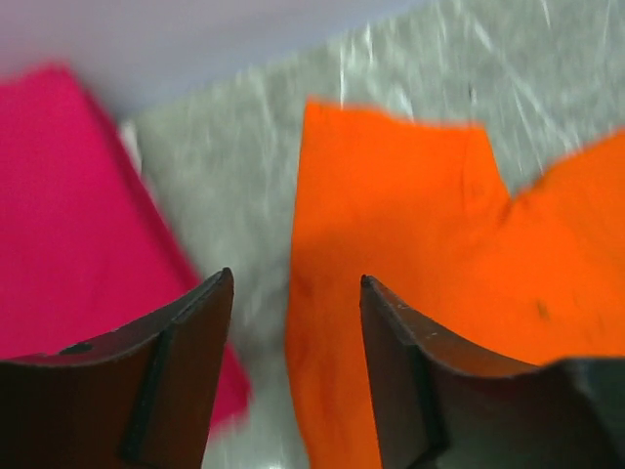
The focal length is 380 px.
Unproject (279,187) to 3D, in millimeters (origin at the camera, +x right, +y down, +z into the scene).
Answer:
(-23, -37, 285)

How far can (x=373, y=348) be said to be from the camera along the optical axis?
11.6 cm

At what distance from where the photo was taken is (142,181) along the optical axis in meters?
0.254

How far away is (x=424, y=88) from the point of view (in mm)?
312

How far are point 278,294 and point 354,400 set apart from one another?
0.292 feet

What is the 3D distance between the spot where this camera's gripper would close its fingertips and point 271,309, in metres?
0.128

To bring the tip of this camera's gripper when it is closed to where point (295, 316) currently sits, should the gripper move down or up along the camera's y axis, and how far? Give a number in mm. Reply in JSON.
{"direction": "down", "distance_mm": 38}

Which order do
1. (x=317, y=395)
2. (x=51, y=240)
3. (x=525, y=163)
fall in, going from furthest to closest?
(x=525, y=163) → (x=317, y=395) → (x=51, y=240)

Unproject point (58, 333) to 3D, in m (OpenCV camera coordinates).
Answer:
(-0.130, 0.049, 0.194)

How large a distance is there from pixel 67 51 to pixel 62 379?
0.228 meters

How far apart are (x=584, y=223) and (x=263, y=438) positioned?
0.967ft

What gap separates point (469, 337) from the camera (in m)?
0.278

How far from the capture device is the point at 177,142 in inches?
11.07

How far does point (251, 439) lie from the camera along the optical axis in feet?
0.839

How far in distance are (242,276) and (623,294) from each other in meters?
0.295

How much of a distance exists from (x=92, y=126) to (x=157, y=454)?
0.188 m

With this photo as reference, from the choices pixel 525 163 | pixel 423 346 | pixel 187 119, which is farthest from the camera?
pixel 525 163

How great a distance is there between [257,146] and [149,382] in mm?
235

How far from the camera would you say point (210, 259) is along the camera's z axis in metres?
0.271

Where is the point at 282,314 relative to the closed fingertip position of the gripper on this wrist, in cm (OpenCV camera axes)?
(-1.4, 3.7, 12.2)

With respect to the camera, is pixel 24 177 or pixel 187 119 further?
pixel 187 119

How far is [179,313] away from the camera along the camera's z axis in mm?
99

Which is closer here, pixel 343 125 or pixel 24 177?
pixel 24 177

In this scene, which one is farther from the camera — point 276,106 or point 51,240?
point 276,106

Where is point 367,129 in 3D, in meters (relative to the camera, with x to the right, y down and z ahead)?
(0.044, -0.084, 0.299)

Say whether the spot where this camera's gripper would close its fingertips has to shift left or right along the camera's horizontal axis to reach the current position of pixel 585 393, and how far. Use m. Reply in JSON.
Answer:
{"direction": "right", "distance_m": 0.029}

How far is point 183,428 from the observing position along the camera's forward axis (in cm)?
9.4
